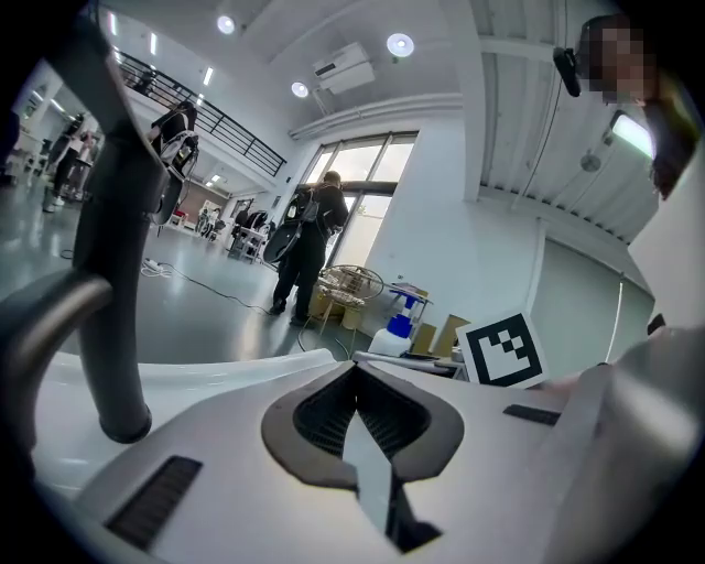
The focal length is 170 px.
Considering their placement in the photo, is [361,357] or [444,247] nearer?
[361,357]

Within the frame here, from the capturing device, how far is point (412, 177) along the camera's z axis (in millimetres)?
2506

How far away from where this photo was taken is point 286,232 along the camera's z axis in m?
1.410

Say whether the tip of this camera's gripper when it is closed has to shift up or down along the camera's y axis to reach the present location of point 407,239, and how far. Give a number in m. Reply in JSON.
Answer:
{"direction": "up", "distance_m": 0.656}

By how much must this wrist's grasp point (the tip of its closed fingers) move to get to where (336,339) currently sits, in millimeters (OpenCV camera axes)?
(-185, 543, 1488)

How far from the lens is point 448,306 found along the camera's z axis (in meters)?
1.947

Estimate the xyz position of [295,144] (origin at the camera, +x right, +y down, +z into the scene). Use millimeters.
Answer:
(-2100, -4863, 4835)

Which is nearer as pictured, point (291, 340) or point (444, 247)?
point (291, 340)

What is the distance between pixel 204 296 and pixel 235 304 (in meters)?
0.284

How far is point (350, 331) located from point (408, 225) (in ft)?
5.750

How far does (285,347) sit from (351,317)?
1.136 m

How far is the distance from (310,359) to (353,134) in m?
5.509

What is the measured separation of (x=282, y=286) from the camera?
5.144 ft

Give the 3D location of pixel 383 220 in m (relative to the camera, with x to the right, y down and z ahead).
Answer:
(0.484, -0.972, 2.623)

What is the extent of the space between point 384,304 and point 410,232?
3.732ft

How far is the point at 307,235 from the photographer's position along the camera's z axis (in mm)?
1459

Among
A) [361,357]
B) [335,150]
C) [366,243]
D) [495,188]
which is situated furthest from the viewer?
[335,150]

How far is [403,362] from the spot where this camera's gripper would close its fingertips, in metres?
0.057

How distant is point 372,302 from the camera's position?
88.58 inches

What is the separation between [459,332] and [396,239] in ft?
8.167

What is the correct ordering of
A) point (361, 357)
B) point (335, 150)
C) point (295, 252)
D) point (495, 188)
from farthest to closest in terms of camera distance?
point (335, 150), point (495, 188), point (295, 252), point (361, 357)

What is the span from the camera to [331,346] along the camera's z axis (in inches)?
54.94

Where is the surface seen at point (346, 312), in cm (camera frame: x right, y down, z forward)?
(-10.3, 42.4, 215.8)

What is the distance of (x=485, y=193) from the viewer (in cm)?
182.0

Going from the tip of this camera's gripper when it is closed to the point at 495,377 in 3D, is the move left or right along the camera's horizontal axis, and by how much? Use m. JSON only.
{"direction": "right", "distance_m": 0.101}

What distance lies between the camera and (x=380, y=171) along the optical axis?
326.4cm

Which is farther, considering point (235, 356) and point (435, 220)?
point (435, 220)
